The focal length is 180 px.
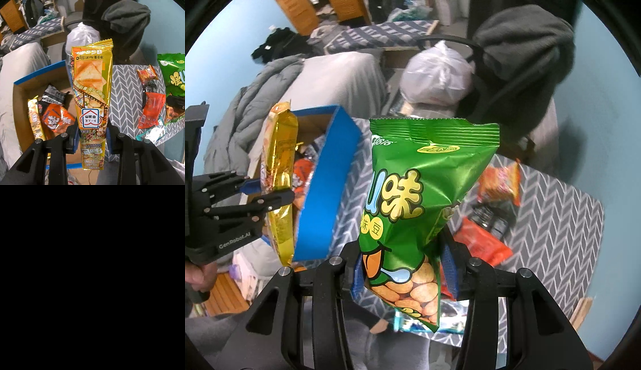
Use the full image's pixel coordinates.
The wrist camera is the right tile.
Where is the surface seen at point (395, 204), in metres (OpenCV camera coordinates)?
(-0.005, 0.009, 0.081)

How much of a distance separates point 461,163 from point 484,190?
0.228 m

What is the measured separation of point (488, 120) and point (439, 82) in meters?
0.245

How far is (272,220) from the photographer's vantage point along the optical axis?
15.9 cm

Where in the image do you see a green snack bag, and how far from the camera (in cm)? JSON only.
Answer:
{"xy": [425, 193], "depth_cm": 7.9}

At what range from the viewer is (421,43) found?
24.77 inches

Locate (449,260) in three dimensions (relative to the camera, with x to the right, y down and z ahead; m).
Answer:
(0.023, 0.040, 0.084)

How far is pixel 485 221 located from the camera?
267mm

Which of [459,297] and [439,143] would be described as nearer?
[459,297]

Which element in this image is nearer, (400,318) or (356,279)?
(356,279)

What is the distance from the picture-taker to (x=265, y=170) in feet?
0.454

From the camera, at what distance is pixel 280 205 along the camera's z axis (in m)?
0.152

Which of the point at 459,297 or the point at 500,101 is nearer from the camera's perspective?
the point at 459,297

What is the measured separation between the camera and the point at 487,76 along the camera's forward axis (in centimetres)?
58.6

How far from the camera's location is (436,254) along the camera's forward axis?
99 millimetres

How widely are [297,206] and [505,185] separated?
1.303 feet

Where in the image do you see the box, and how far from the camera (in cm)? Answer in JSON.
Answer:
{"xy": [325, 199], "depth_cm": 30.5}

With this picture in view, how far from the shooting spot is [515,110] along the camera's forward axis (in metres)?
0.406

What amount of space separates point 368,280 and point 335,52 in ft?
6.496
